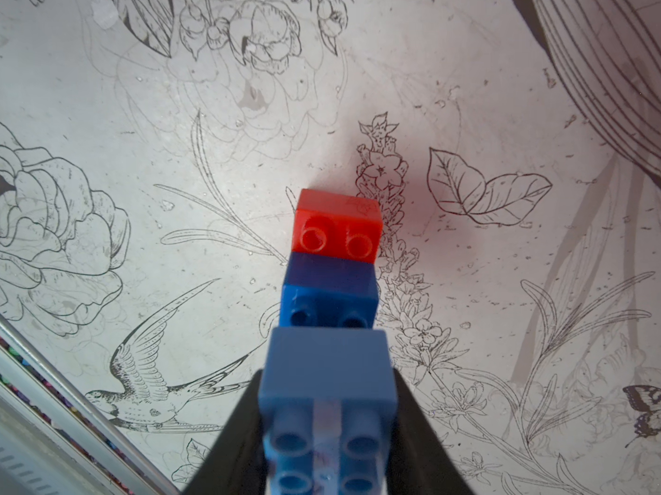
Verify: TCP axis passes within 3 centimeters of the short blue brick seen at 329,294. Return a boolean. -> true
